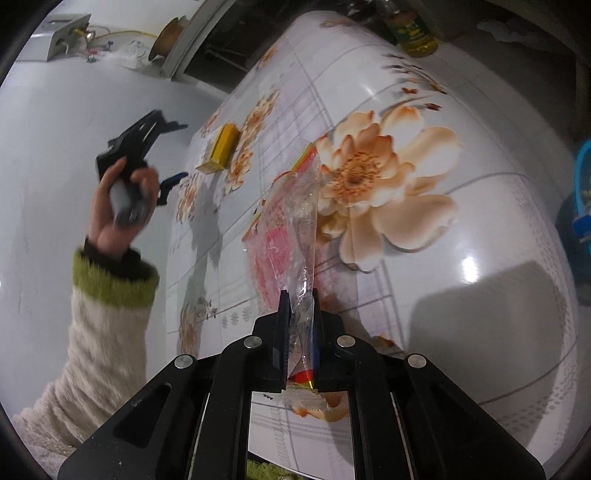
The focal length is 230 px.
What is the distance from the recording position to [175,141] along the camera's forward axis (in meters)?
0.67

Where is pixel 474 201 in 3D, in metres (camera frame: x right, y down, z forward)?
(0.078, -0.019, 0.081)

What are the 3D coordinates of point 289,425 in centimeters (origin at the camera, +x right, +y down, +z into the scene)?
(-0.9, 13.5, 12.9)

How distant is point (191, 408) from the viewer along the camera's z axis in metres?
0.05

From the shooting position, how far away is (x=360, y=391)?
0.180 feet

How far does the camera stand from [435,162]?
0.10 m

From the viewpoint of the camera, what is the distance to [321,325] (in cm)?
9.2

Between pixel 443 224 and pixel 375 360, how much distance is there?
0.219 ft

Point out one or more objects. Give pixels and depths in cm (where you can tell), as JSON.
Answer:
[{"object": "clear plastic bag", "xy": [288, 236]}, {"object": "floral tablecloth", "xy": [462, 229], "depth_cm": 8.3}]

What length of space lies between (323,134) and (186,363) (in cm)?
17.8

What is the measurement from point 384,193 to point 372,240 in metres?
0.03

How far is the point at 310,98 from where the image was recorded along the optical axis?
200 millimetres

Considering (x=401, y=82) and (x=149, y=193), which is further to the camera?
(x=149, y=193)

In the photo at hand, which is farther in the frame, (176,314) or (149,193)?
(176,314)

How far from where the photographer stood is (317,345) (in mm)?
82

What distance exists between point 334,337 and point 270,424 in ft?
0.43

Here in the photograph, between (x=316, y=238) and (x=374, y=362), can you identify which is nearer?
(x=374, y=362)

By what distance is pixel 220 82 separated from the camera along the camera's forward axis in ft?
3.04
